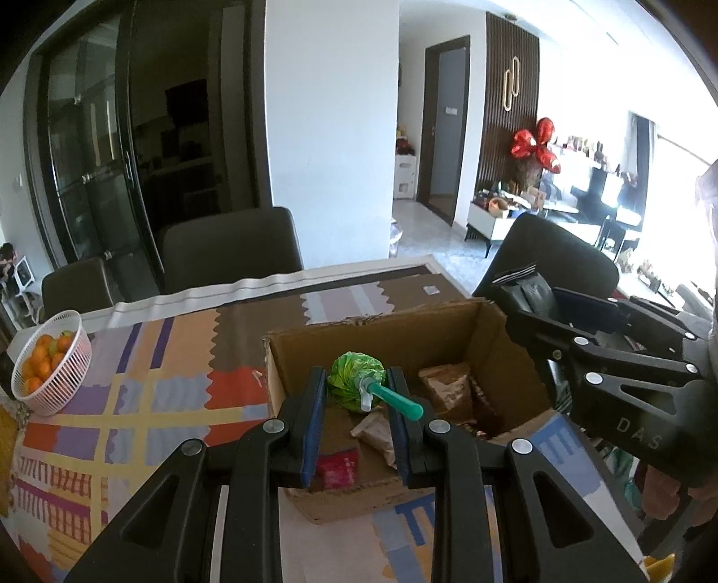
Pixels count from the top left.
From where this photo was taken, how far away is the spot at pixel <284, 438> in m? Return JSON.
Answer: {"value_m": 0.07}
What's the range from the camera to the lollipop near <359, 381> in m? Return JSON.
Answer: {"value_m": 0.10}
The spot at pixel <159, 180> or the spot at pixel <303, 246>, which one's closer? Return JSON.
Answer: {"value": "spot at pixel <303, 246>"}
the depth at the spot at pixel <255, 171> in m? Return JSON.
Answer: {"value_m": 1.11}
